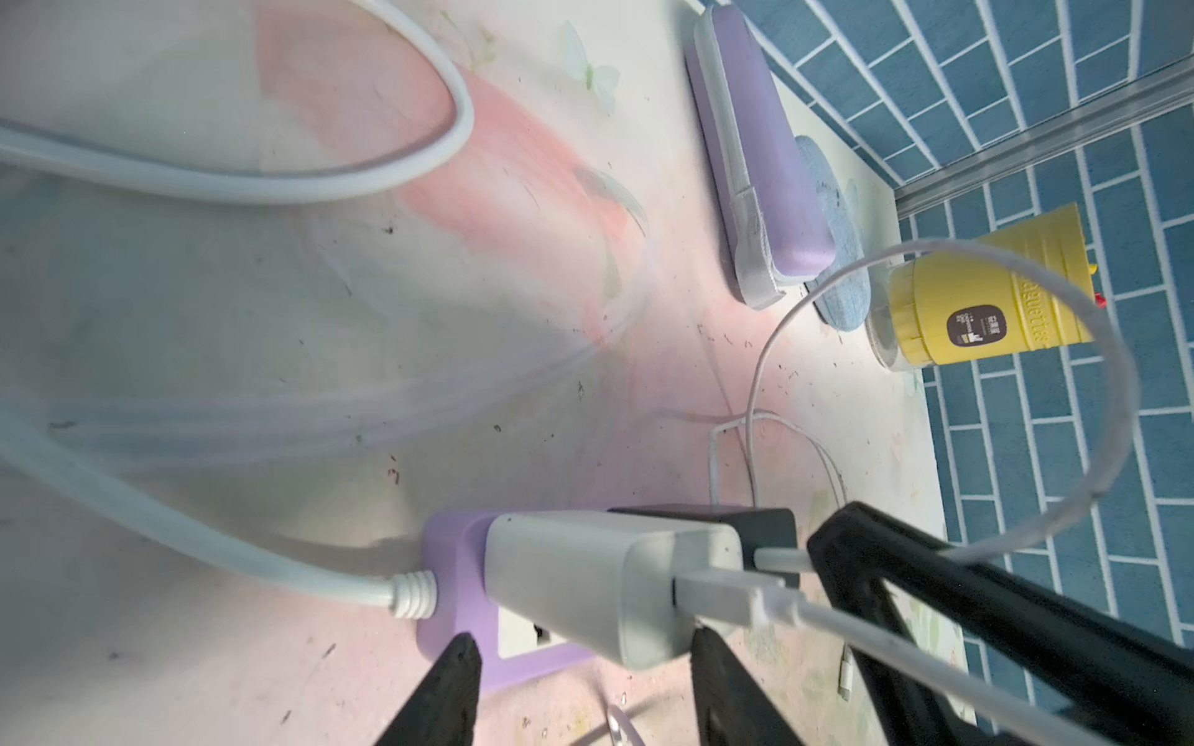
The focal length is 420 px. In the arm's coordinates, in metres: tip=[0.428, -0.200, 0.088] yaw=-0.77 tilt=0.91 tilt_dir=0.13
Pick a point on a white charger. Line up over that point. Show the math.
White charger: pixel (607, 580)
Where the gripper would land: (584, 636)
Error right in the image ≈ -0.001 m
Error up in the image ≈ 0.012 m
Image right, in the arm's axes = (cos(yaw), sin(yaw)) = (cos(-0.77), sin(-0.77)) = (0.718, -0.696)
Image up, in the arm's axes = (-sin(yaw), cos(yaw)) = (0.696, 0.718)
Move = error right × image right + error up × image up = -0.001 × (0.718, -0.696) + 0.012 × (0.696, 0.718) = (0.008, 0.009) m
New position = tip + move = (0.428, -0.200) + (0.008, 0.009) = (0.436, -0.191) m
Length of the move = √(0.008² + 0.009²) = 0.012 m
Lined up to begin with (within 0.02 m)? 0.012 < 0.02, so yes
